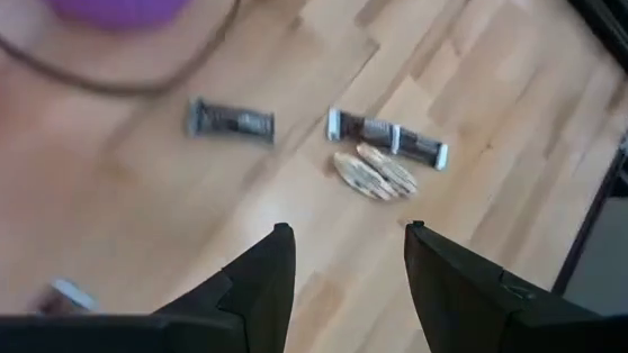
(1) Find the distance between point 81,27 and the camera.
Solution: 30.8 cm.
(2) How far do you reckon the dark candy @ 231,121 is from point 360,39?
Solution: 17.2 cm.
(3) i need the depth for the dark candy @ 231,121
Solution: 33.4 cm.
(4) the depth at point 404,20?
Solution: 41.7 cm.
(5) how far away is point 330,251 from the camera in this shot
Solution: 36.4 cm.
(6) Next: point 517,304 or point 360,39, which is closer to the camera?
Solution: Point 517,304.
